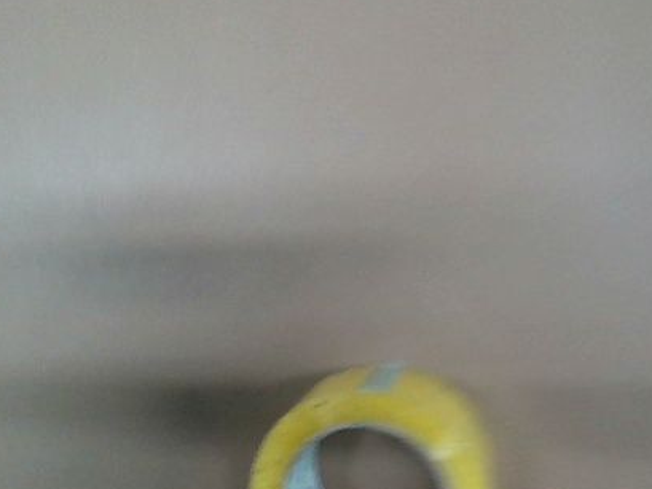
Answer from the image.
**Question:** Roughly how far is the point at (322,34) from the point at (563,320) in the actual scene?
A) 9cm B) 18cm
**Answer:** B

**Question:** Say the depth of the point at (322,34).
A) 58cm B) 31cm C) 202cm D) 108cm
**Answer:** B

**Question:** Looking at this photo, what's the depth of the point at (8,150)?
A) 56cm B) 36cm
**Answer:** B

